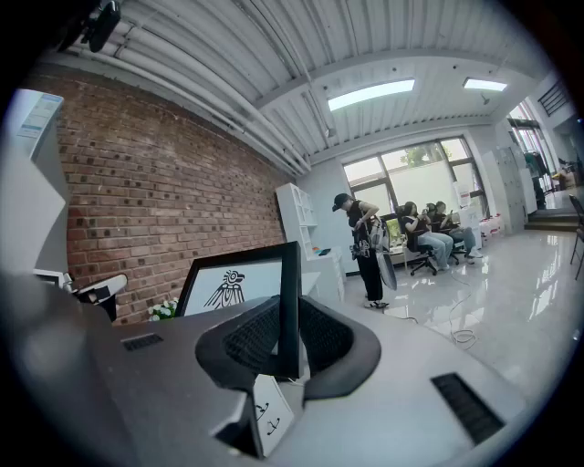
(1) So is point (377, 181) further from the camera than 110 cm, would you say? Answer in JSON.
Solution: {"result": true}
